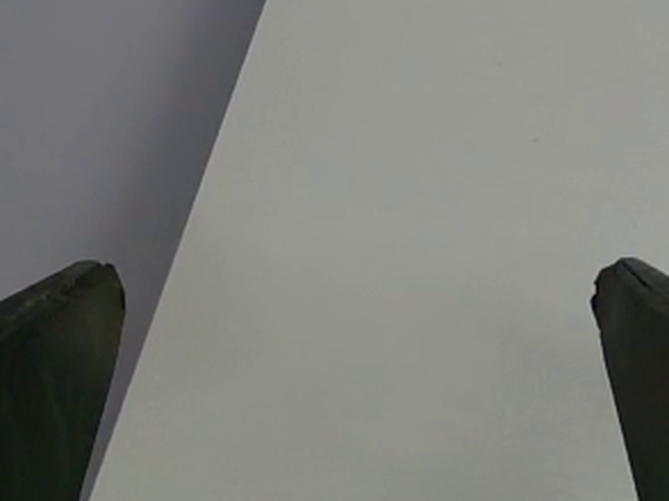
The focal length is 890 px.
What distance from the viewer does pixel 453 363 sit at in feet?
0.953

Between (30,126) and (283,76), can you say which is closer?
(30,126)

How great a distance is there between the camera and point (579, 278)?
28.0 cm

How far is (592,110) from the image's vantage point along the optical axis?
11.94 inches

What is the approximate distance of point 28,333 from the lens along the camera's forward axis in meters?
0.118

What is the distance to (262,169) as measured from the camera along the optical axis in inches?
14.73

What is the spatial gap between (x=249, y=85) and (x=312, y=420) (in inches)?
6.45

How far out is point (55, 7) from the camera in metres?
0.362

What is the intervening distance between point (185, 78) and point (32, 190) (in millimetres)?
99

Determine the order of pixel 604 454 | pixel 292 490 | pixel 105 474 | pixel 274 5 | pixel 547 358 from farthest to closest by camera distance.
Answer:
pixel 274 5
pixel 105 474
pixel 292 490
pixel 547 358
pixel 604 454

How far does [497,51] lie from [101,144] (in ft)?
0.566

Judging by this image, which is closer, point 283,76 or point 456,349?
point 456,349

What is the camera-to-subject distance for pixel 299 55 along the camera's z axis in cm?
39.3

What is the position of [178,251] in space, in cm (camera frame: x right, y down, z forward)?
(-6.5, 0.0, 37.9)

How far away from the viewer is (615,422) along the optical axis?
0.839 ft

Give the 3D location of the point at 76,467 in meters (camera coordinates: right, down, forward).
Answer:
(-0.038, 0.031, 0.135)

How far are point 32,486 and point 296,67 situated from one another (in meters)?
0.294

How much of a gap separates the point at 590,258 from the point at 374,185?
93 millimetres

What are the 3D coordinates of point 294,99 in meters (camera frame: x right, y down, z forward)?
(-0.017, -0.066, 0.383)

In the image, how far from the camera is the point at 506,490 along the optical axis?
10.41 inches

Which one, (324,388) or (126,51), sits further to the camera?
(126,51)

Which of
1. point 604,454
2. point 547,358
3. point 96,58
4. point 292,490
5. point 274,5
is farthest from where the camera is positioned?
point 274,5

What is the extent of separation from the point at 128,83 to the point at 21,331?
0.973 feet
